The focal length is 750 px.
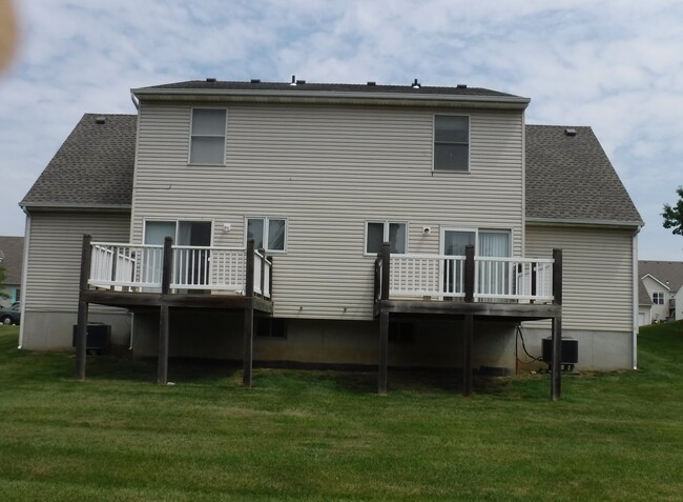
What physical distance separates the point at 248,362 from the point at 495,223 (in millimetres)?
6523

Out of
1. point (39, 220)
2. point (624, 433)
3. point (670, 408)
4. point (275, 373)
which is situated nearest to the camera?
point (624, 433)

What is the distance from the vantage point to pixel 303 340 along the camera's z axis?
17.4 m

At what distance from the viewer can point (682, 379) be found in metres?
17.5

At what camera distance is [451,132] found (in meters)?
17.3

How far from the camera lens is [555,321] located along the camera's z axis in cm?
1442

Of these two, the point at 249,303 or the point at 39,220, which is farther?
the point at 39,220

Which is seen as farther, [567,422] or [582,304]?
[582,304]

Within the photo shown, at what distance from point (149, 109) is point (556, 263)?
976 cm

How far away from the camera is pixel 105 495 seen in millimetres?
6531

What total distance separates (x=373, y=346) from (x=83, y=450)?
9668 millimetres

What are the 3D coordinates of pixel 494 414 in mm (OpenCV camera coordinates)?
(2459, 2619, 12117)

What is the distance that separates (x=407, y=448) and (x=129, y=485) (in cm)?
353

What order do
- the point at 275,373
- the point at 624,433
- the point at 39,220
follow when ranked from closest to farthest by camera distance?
1. the point at 624,433
2. the point at 275,373
3. the point at 39,220

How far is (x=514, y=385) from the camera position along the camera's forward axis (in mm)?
15773

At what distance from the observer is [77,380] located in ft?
47.6

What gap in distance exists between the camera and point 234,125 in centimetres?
1739

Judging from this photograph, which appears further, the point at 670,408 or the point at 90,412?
the point at 670,408

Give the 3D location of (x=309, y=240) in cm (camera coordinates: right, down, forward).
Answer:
(-73, -24, 1705)

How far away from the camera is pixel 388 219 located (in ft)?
56.1

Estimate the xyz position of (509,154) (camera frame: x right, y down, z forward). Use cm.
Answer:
(382, -220, 1717)

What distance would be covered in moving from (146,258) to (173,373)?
2639mm

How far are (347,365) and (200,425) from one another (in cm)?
735
